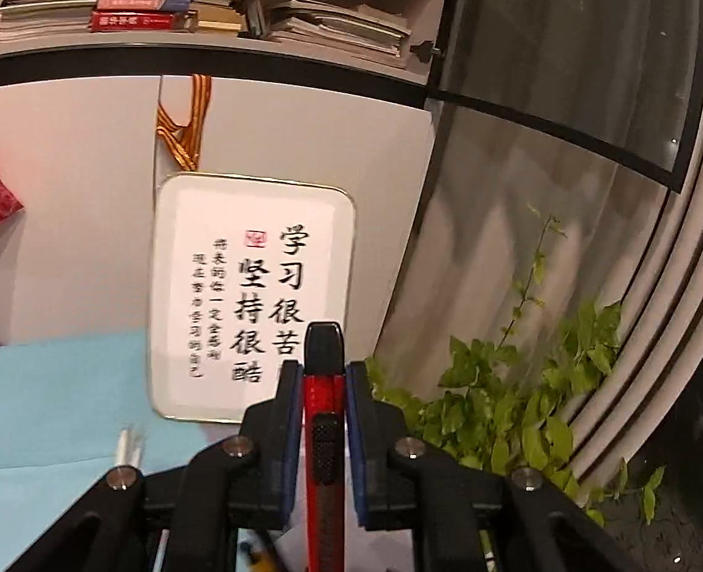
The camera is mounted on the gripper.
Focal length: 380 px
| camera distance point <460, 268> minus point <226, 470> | 754 mm |
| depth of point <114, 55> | 402 mm |
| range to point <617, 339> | 517 mm |
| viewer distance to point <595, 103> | 443 mm |
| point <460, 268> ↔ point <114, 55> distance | 782 mm |
